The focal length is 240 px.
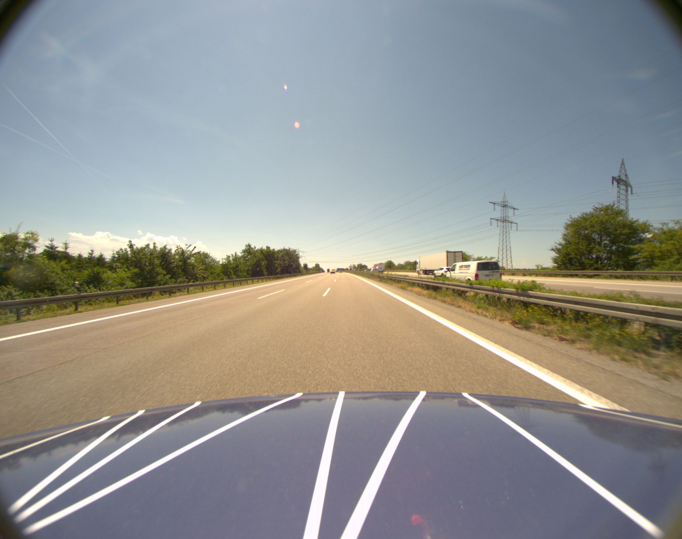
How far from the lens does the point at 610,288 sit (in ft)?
48.3

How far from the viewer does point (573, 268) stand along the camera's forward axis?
89.4ft

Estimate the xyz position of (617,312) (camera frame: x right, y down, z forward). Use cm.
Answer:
(527, 77, 459)

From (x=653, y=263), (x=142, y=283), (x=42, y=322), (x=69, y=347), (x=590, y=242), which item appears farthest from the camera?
(x=590, y=242)

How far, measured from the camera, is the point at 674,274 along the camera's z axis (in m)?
17.0

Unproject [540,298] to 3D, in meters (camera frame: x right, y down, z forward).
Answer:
(5.48, 0.72, 6.61)

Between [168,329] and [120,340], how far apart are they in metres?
1.15

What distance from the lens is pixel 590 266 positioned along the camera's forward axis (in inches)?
1024

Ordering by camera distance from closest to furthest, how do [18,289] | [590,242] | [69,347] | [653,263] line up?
[69,347], [18,289], [653,263], [590,242]

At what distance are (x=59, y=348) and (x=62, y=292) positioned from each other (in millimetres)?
11671

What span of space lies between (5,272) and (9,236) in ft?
9.14

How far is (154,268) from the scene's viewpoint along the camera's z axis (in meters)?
20.5

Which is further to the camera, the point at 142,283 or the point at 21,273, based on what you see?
the point at 142,283

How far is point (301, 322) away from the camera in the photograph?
7.61 meters

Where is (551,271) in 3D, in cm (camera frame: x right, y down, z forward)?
(2349, -5, 2684)

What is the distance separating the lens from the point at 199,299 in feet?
51.2

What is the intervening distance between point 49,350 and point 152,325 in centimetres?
245

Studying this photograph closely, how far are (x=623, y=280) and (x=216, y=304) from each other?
30769 millimetres

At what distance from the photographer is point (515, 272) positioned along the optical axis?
13.9 meters

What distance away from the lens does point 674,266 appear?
19.2 metres

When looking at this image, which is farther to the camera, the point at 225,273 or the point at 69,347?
the point at 225,273

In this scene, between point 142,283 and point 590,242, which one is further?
point 590,242

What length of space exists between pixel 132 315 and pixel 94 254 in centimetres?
5025
